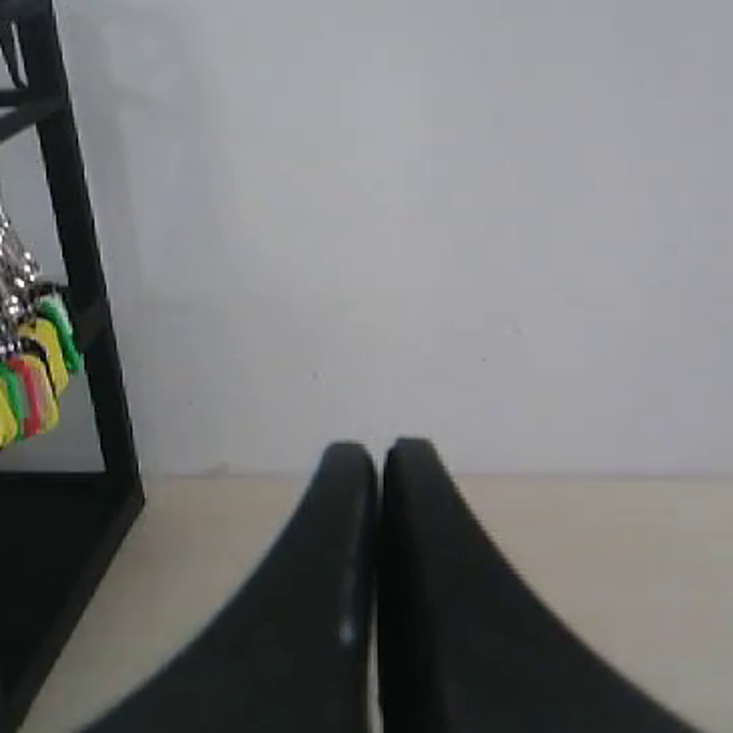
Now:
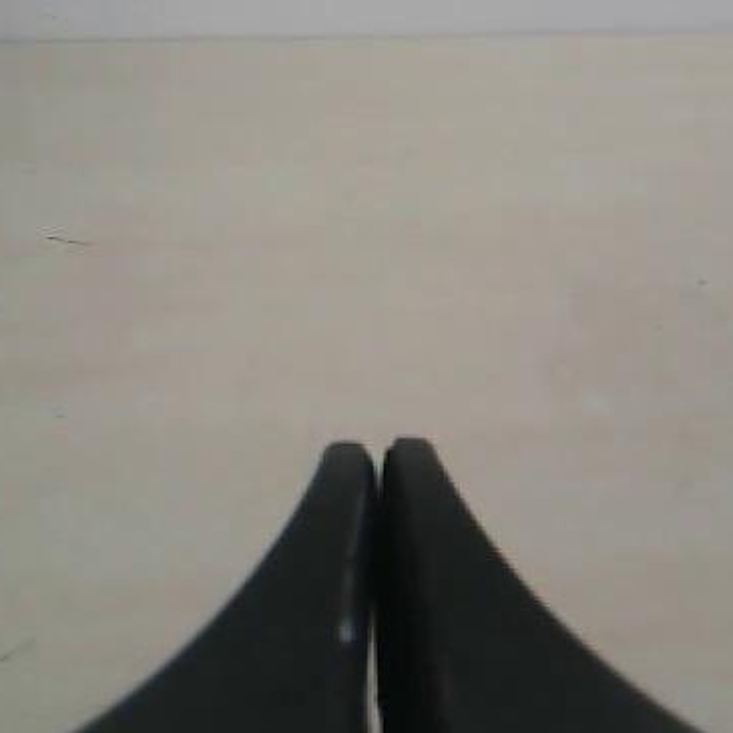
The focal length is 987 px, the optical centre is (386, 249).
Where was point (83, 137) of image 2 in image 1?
hidden
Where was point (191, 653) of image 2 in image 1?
on the gripper
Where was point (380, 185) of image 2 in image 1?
hidden
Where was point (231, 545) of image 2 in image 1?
out of view
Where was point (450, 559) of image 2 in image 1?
on the gripper
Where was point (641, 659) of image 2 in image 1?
out of view
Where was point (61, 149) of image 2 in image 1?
hidden
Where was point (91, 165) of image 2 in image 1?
hidden
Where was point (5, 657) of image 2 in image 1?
out of view
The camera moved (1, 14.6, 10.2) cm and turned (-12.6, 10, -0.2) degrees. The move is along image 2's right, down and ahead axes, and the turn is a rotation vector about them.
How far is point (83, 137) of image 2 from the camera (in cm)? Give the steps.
In image 1: hidden, so can't triangulate
Estimated depth ≈ 55.7 cm
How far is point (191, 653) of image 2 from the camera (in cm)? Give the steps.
In image 1: it moves with the camera, so can't triangulate
Estimated depth ≈ 7.3 cm
